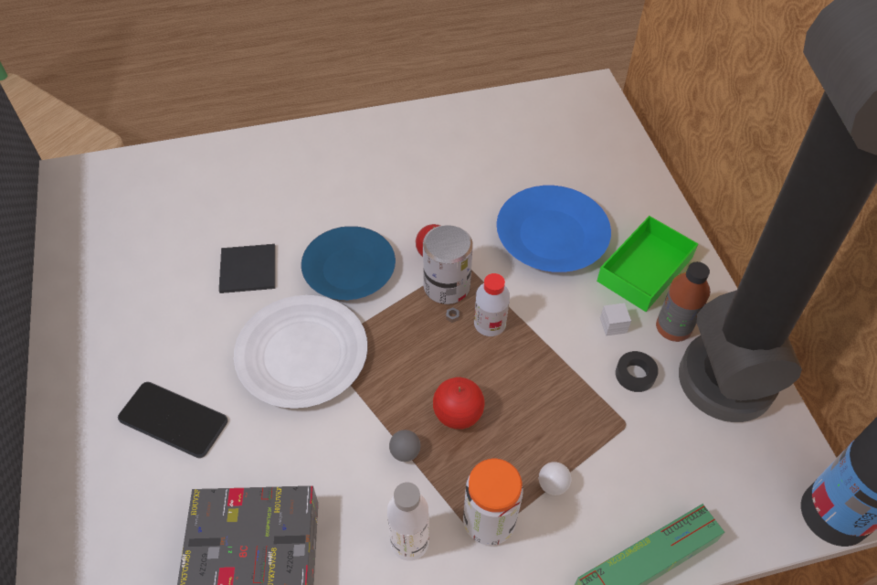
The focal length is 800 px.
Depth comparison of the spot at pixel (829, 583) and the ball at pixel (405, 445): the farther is the spot at pixel (829, 583).
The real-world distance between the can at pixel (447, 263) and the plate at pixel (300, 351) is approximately 256 mm.
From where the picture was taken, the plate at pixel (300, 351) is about 1198 mm away.
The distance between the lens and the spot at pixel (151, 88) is 2539 mm.
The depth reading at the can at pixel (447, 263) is 1169 mm.
